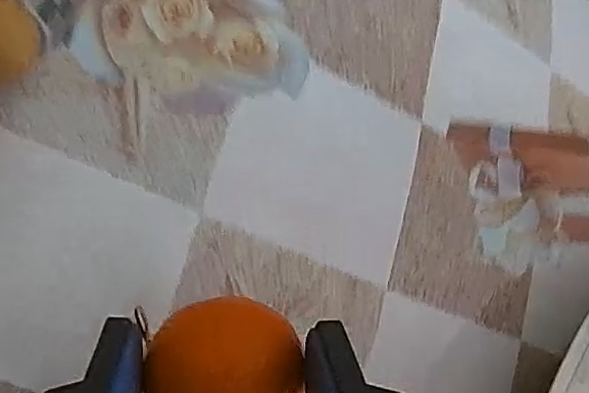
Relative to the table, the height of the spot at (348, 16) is 0.0 centimetres.
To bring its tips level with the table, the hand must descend 3.7 centimetres.
